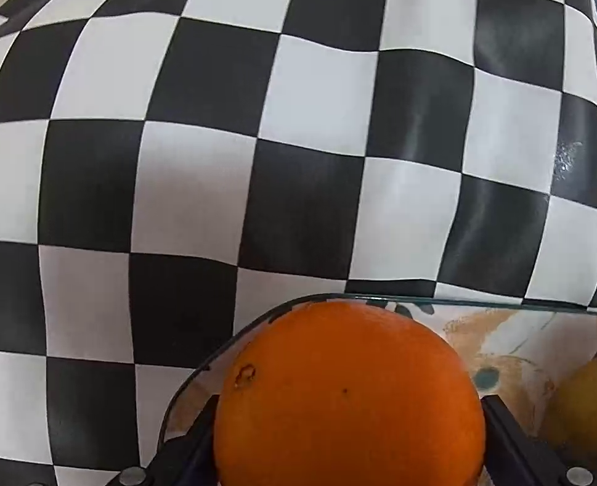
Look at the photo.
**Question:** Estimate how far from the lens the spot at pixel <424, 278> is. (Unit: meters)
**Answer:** 0.139m.

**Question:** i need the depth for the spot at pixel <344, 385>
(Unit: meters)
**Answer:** 0.074m.

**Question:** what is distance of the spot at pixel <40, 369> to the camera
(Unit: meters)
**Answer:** 0.112m.

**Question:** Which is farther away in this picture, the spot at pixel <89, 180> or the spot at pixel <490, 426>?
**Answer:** The spot at pixel <89, 180>.

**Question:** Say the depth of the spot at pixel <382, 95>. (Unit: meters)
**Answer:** 0.134m.

